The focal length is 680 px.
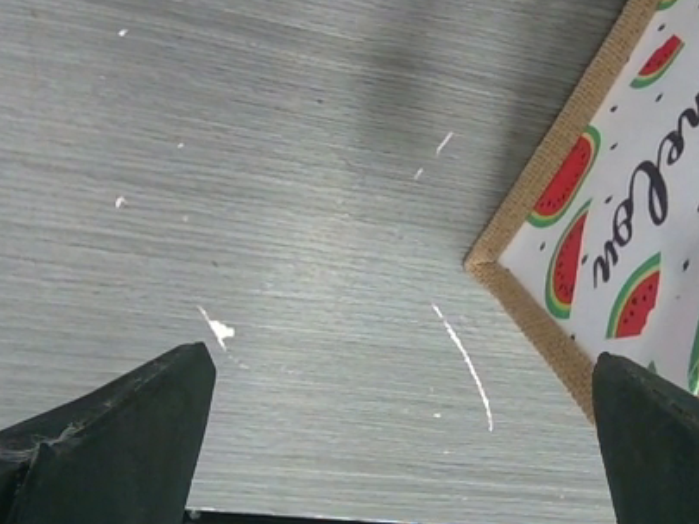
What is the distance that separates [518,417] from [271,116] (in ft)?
0.624

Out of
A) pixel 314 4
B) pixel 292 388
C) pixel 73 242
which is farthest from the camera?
pixel 292 388

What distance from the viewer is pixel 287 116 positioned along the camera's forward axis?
27.8 cm

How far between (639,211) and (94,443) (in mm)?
176

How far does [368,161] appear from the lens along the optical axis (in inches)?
11.29

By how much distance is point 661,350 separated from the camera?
17.4 cm

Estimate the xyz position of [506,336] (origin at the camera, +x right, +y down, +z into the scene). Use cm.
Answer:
(7.6, 3.6, 32.1)

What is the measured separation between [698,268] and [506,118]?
0.435 ft

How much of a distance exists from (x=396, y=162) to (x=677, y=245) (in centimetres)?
13.2

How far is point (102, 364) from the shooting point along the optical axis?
30.7cm

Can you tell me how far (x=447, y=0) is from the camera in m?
0.268

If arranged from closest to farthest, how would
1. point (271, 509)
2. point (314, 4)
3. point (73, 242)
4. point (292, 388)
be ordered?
point (314, 4), point (73, 242), point (292, 388), point (271, 509)

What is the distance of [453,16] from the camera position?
27.0 centimetres

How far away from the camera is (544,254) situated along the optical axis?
0.270 meters

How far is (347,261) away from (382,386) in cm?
6.7

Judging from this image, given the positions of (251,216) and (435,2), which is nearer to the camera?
(435,2)

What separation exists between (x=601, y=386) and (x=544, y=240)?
0.143 m

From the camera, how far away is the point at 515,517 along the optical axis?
35.9 centimetres

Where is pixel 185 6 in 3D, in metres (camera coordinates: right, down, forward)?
(-0.060, -0.095, 0.261)

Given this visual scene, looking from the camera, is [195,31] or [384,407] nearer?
[195,31]

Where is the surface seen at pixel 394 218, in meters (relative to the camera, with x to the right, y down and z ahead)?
(0.020, -0.019, 0.296)

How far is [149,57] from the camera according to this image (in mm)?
266
